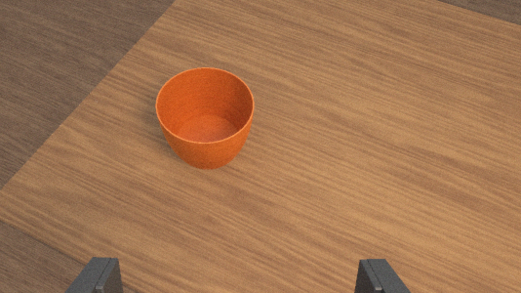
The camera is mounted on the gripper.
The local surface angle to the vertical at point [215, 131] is 90 degrees.
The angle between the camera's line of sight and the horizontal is 56 degrees.
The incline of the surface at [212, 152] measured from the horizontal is 86 degrees.
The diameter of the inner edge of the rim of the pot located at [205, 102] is 100 mm.
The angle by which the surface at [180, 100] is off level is 81 degrees.
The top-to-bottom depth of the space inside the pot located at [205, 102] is 69 mm.
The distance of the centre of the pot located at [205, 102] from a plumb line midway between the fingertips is 216 mm.
